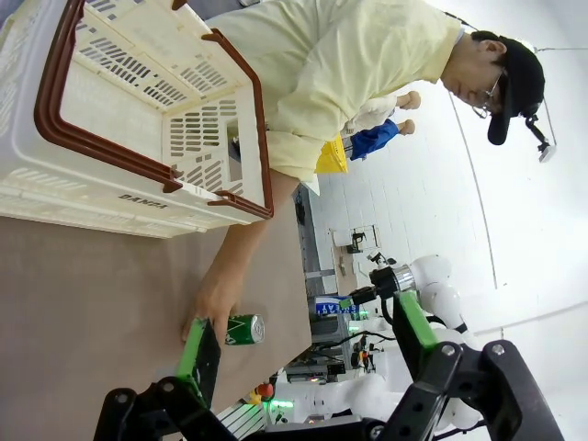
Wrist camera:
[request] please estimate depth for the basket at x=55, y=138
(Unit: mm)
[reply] 165
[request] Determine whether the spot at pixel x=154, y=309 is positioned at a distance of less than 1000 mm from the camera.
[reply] Yes
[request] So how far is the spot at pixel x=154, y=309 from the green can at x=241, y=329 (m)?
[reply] 0.147
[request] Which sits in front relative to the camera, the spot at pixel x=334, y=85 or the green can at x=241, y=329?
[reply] green can at x=241, y=329
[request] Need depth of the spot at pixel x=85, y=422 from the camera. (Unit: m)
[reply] 0.304
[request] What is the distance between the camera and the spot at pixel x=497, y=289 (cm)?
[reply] 371.5
